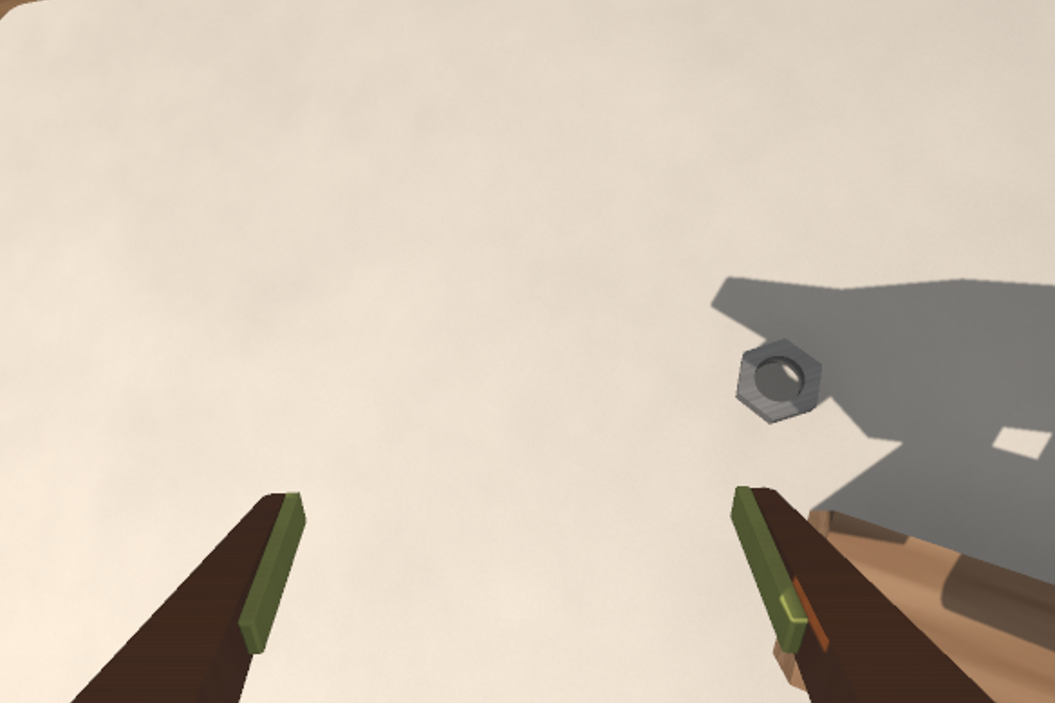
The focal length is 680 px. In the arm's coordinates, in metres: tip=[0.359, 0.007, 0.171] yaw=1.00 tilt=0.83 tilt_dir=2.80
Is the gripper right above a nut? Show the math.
Nut: at (790, 360)
Where the gripper would land, going straight down: (588, 504)
Error right in the image ≈ 0.057 m
Error up in the image ≈ 0.035 m
Image right, in the arm's axes = (cos(yaw), sin(yaw)) = (cos(1.00), sin(1.00)) = (0.540, 0.841)
Image up, in the arm's axes = (-sin(yaw), cos(yaw)) = (-0.841, 0.540)
Move = error right · image right + error up · image up = 0.057 · (0.540, 0.841) + 0.035 · (-0.841, 0.540) = (0.001, 0.067) m
New position = tip + move = (0.359, 0.007) + (0.001, 0.067) = (0.360, 0.074) m
Distance to move = √(0.001² + 0.067²) = 0.067 m
Lined up (within 0.02 m)? 0.067 ≥ 0.02, so no
